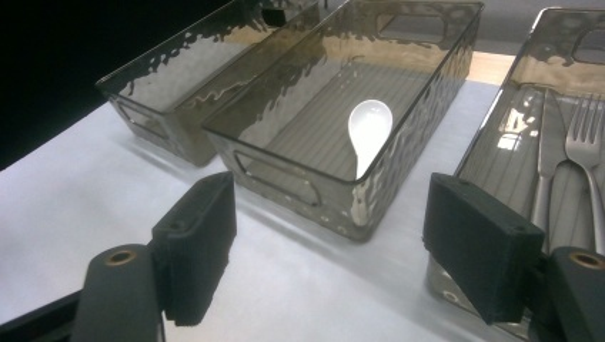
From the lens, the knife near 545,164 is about 0.251 meters away.
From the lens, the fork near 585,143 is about 0.257 meters away.
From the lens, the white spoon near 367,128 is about 0.301 meters away.
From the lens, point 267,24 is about 0.491 meters away.
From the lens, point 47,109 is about 0.640 meters away.
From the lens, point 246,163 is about 0.262 meters away.
